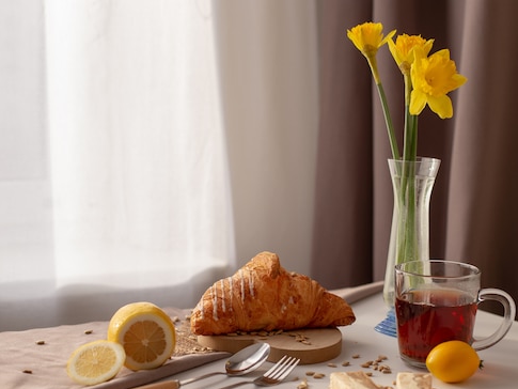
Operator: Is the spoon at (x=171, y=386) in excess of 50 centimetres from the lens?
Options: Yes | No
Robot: Yes
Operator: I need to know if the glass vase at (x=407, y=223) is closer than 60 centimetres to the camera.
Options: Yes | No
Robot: No
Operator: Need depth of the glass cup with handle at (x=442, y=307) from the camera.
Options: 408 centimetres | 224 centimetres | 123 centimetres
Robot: 123 centimetres
